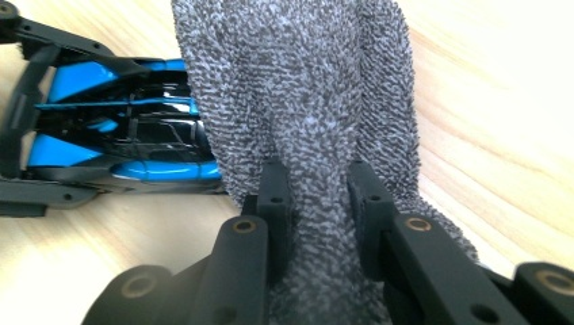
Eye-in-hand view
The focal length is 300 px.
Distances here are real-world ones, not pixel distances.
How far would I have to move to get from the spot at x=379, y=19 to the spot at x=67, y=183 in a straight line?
14.5 centimeters.
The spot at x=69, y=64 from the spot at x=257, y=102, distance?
10.9 centimeters.
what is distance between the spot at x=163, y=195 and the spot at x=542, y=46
21.0 centimeters.
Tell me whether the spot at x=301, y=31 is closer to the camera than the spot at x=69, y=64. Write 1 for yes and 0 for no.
1
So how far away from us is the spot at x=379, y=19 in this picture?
10.7 centimeters.
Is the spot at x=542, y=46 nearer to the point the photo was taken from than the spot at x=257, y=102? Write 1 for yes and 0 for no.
0
